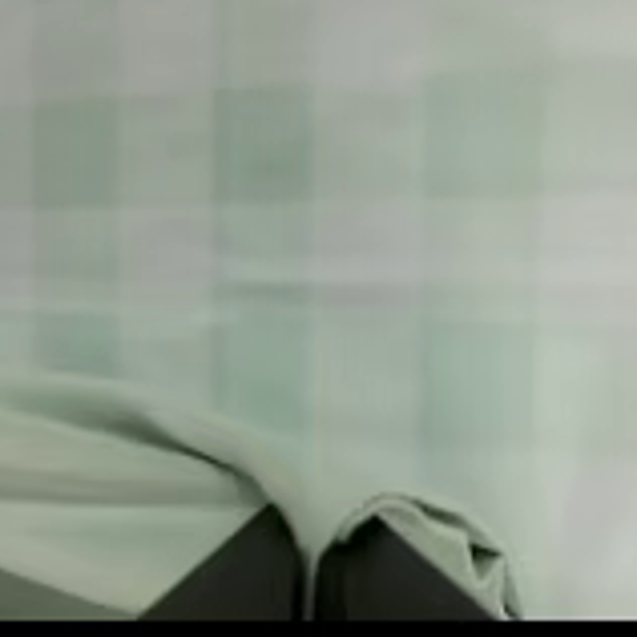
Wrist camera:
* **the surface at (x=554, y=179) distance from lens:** 0.300 m
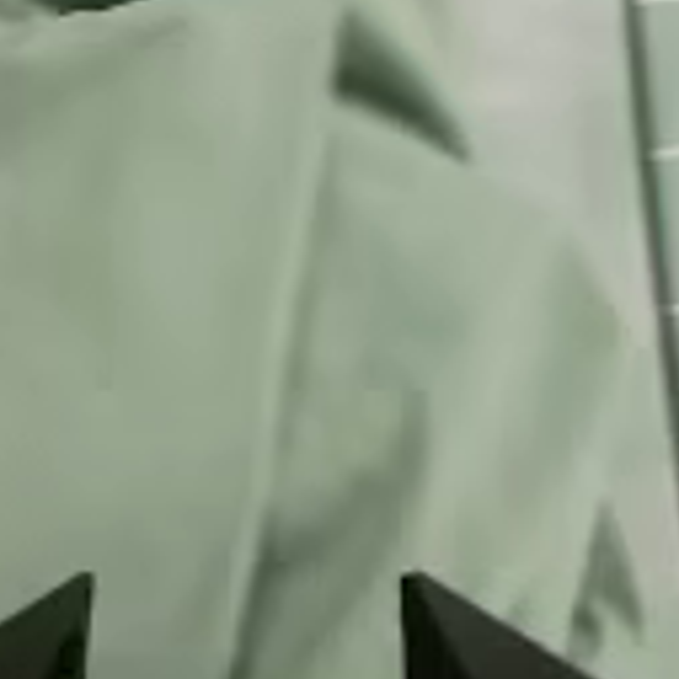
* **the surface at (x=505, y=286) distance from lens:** 0.377 m
